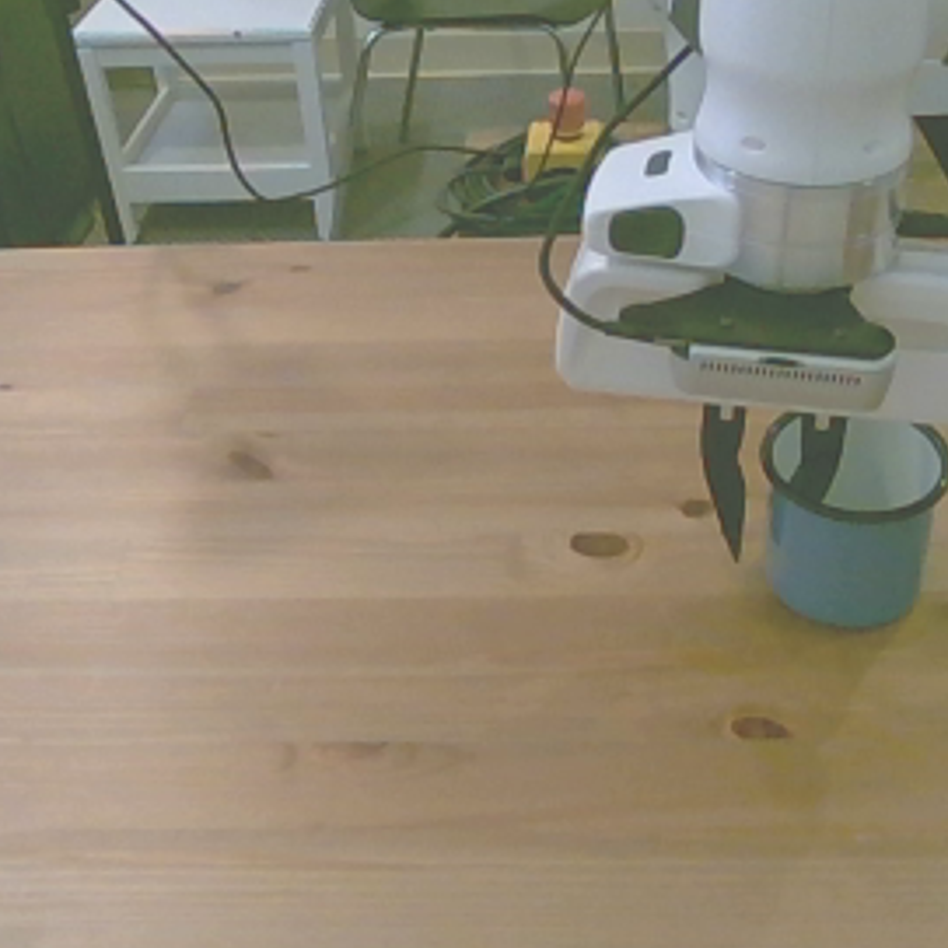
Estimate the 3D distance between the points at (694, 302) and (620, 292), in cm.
3.2
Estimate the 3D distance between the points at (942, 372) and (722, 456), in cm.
11.0
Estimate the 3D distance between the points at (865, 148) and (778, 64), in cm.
5.0
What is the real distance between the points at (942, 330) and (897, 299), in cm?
2.6
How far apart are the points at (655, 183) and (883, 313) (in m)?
0.111
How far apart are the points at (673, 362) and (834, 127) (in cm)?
13.9
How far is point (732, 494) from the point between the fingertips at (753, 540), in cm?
4.0
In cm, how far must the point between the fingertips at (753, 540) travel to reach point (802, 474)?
5.8
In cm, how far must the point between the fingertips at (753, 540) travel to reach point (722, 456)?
6.2
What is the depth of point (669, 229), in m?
0.553
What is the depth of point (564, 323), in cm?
60.2
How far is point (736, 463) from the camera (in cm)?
63.8
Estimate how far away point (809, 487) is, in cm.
63.8
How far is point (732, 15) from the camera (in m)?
0.503
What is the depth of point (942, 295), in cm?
56.3
